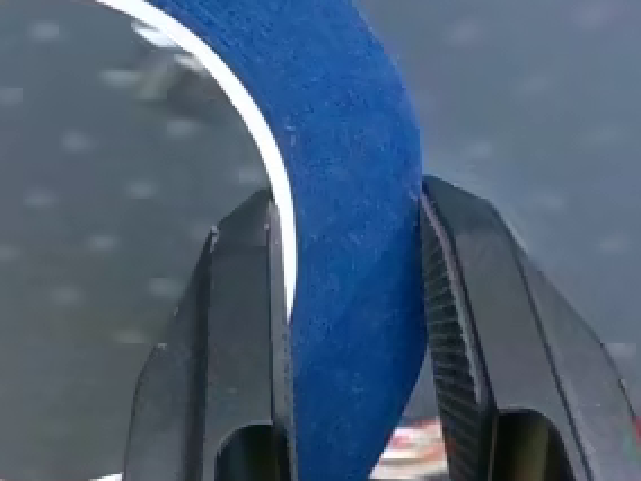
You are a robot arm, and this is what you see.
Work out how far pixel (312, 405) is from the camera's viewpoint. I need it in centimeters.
12.2 cm
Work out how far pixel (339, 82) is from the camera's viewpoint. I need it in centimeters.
11.7 cm
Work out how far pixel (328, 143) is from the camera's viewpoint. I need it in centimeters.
11.8 cm
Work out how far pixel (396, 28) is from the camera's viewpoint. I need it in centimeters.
26.4 cm
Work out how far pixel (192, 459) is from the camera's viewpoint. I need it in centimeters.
8.3 cm
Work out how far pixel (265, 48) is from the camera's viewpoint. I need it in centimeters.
11.6 cm
